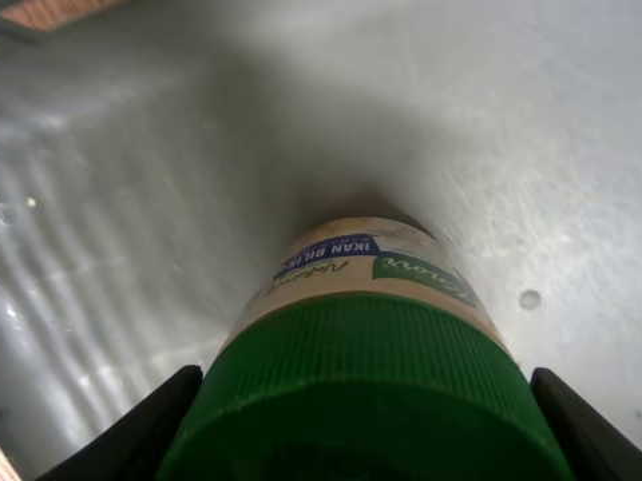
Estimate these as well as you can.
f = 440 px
point (158, 328) distance to camera = 15 centimetres
camera-nearest of point (4, 418) and point (470, 47) = Point (470, 47)
more remote of point (639, 437) and point (189, 39) = Point (639, 437)
camera range to point (593, 237) = 13 centimetres
